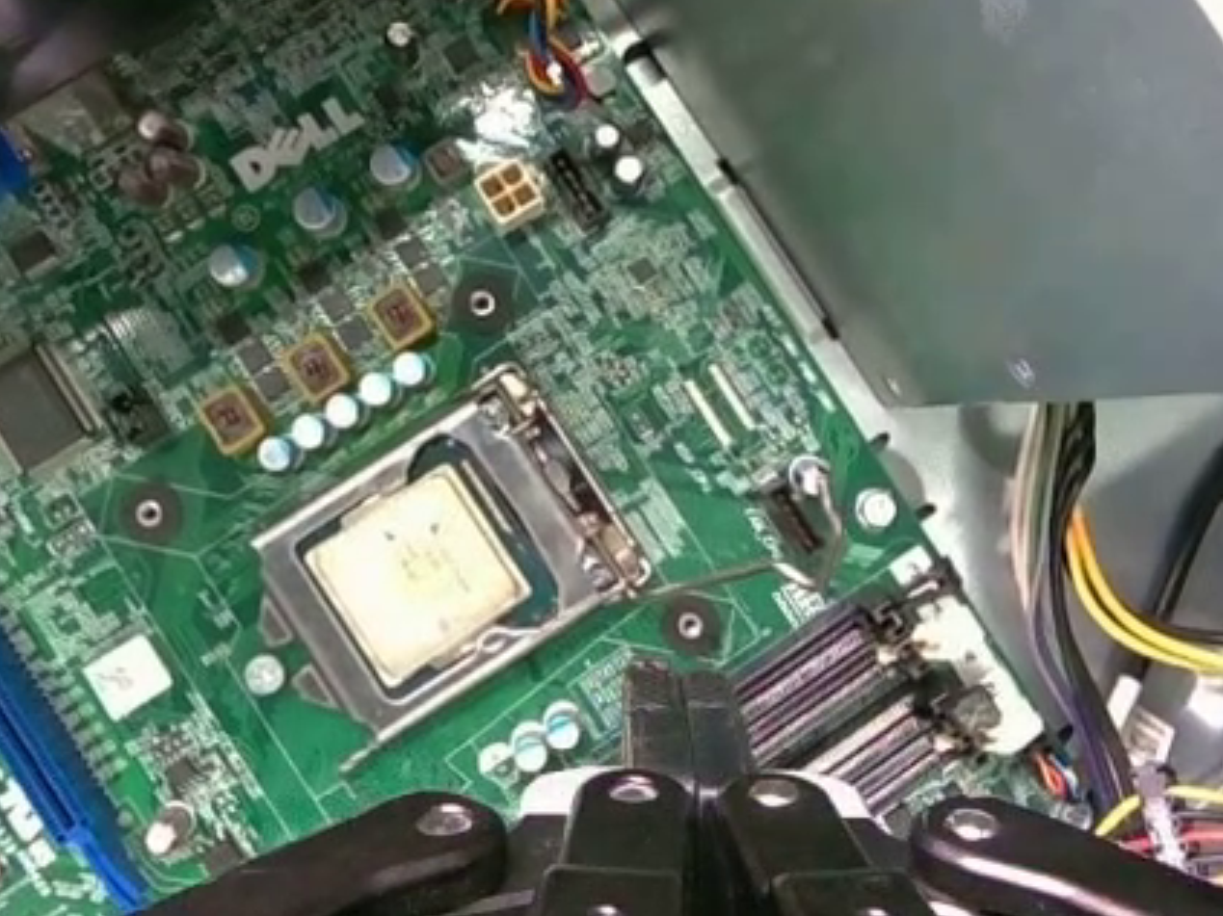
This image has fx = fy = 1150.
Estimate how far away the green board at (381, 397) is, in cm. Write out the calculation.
Physical span ≈ 15.9 cm
Opposite edges: (1, 621), (712, 204)
Span in pixels = √((712 - 1)² + (621 - 204)²) = 824 px
Depth = focal length × physical span / span in pixels = 1150 × 15.9 / 824 = 22.2 cm
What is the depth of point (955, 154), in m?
0.146
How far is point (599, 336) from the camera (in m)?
0.228
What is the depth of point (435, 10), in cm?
23.0
